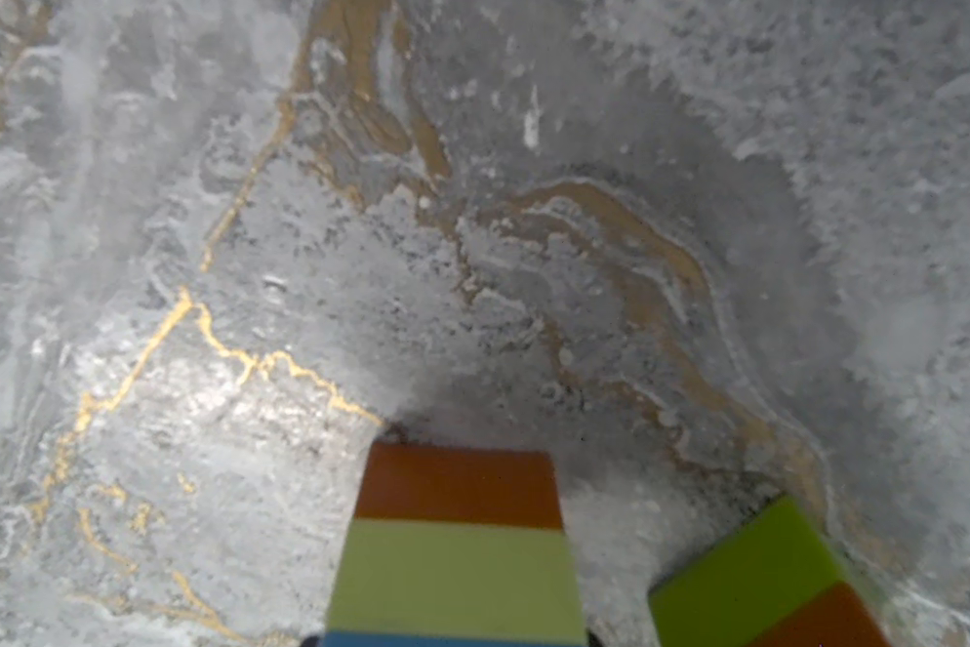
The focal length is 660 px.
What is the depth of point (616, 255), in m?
0.087
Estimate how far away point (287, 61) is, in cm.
8.0
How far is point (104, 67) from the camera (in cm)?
8.1
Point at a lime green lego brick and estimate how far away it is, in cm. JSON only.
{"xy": [770, 566], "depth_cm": 9.6}
